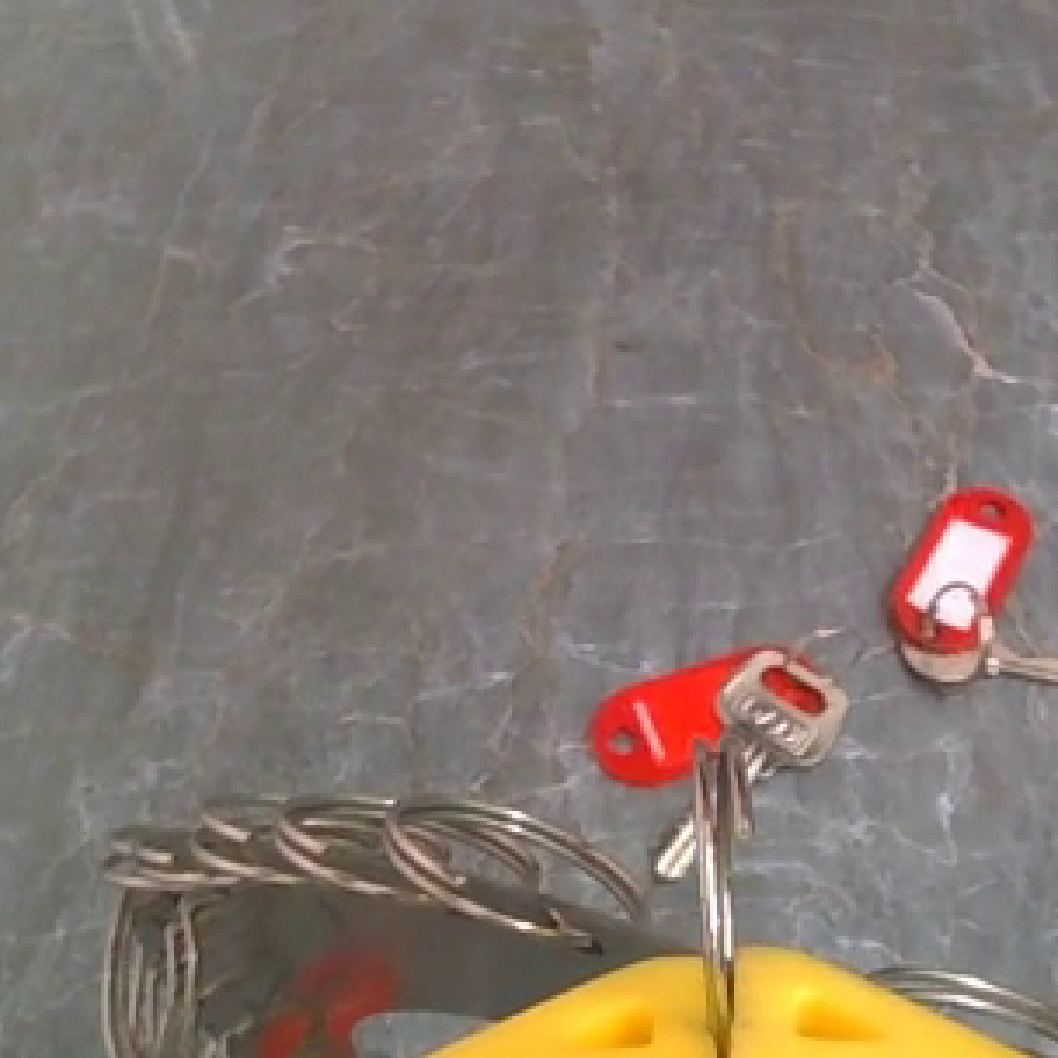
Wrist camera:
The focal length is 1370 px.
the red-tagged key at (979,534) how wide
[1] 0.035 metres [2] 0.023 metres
2
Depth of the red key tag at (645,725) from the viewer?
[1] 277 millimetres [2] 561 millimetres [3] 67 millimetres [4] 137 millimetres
1
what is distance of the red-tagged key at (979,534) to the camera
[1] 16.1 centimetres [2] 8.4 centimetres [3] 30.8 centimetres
3
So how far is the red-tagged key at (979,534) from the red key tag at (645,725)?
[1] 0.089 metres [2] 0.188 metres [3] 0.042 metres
1
